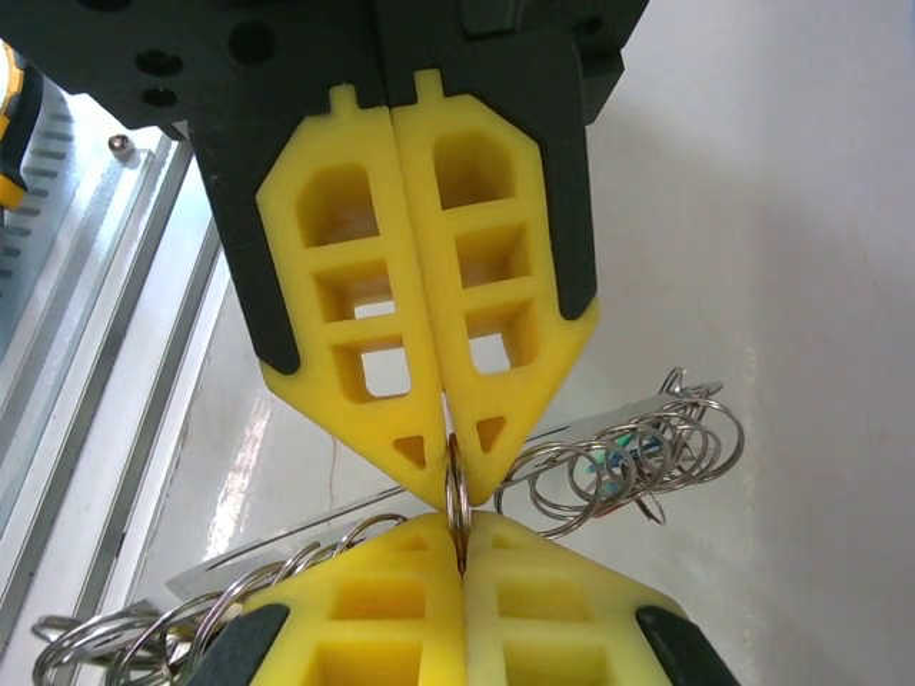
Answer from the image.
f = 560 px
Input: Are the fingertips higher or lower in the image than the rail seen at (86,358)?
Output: lower
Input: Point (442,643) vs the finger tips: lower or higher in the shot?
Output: lower
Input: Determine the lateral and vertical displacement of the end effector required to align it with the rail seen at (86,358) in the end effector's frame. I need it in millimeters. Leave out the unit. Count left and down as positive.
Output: (168, 46)
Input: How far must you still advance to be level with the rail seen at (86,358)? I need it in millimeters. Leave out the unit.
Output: 149
